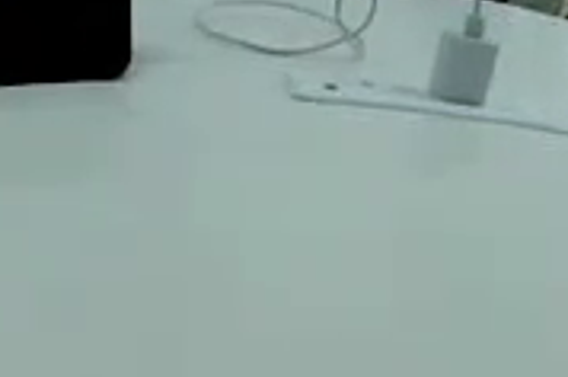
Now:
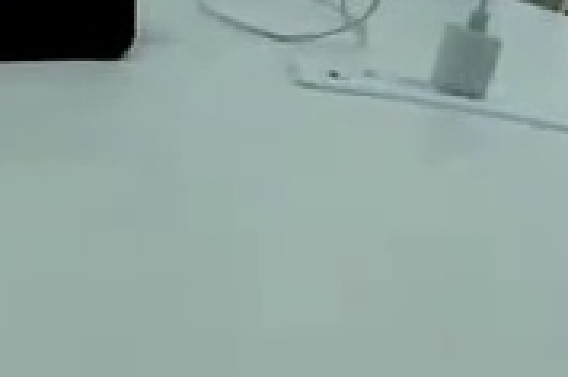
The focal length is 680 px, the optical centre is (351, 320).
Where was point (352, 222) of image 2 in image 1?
[353, 232]
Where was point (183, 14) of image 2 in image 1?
[180, 33]
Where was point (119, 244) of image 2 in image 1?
[120, 262]
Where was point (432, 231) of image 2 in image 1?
[434, 238]
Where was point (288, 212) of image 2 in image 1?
[289, 225]
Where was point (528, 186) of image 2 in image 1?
[530, 190]
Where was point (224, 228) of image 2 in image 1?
[225, 243]
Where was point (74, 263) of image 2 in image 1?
[76, 282]
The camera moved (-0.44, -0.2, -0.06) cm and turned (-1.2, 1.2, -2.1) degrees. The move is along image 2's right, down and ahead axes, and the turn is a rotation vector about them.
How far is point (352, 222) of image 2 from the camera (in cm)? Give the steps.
Match in image 1: (353, 232)
Lens distortion: small
Corrected for the turn = (353, 232) rotated by (1.2, -1.2, 2.1) degrees = (342, 217)
Shift in x = 342 - 352 = -10 px
Pixels from centre = 342 - 351 = -9 px
Depth = (focal length * move right - pixels from centre * move ahead) / shift = (680 * (-0.44) - (-9) * (-0.06)) / (-10) = (-299.2 - 0.54) / (-10) = -299.74 / (-10) = 30.0 cm
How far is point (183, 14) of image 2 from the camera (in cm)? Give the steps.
Match in image 1: (180, 33)
Lens distortion: too large to triangulate
Estimated depth ≈ 51.8 cm
